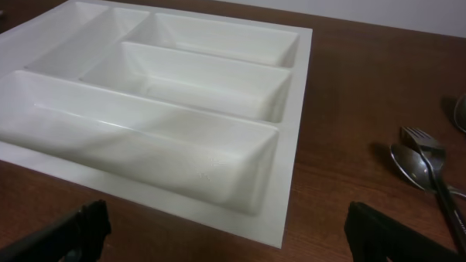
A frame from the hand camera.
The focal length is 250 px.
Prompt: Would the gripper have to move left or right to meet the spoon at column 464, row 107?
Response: right

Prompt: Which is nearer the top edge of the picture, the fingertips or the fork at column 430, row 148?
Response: the fork at column 430, row 148

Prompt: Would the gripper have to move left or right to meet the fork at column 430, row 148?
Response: right

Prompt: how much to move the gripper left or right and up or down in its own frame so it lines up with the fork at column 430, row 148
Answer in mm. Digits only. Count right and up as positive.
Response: [207, -58]

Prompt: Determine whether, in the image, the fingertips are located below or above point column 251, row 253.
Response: above

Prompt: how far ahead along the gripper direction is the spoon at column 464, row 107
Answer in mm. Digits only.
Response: 216

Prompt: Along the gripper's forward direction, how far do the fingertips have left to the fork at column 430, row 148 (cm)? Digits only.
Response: 14.6

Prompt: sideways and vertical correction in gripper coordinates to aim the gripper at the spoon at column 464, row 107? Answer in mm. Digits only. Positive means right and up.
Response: [293, -39]

